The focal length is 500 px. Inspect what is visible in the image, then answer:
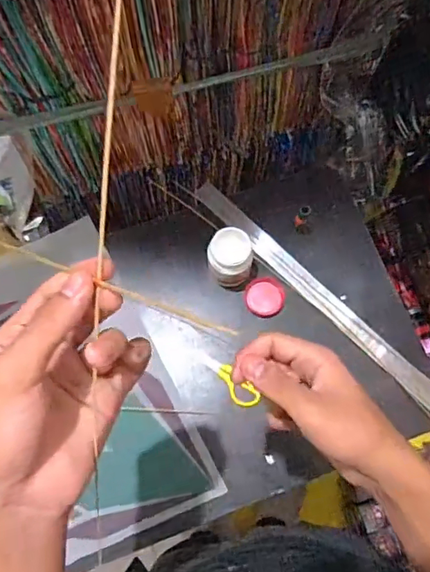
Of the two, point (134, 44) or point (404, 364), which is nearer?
point (134, 44)

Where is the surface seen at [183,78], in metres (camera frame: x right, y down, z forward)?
(-0.040, -0.264, 0.635)

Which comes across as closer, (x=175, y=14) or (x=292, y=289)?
(x=175, y=14)

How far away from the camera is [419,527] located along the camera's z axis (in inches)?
13.50

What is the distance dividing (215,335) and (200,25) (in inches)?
14.76

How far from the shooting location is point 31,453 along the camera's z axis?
0.252 meters

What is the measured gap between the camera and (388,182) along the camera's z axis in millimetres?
1124

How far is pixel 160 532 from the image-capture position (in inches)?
23.64

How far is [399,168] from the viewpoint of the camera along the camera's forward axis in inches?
42.36

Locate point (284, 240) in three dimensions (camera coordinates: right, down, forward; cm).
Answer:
(9.8, -6.4, 69.8)

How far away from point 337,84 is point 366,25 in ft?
0.318

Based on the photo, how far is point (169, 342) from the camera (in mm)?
673

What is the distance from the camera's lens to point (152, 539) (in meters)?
0.599

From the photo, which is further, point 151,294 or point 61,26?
point 151,294

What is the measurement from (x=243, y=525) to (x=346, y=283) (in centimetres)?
33.5

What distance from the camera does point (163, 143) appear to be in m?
0.731

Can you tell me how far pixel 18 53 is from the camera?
0.518 m

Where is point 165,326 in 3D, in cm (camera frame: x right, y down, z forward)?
(-6.7, 5.5, 67.8)

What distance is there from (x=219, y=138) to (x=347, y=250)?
25.9 centimetres

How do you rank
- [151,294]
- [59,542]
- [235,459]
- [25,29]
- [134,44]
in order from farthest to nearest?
[151,294] > [235,459] > [134,44] > [25,29] > [59,542]

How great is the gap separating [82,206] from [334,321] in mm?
431

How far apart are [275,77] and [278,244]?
0.226 m

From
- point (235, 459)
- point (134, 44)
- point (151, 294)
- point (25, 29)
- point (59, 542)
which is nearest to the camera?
point (59, 542)
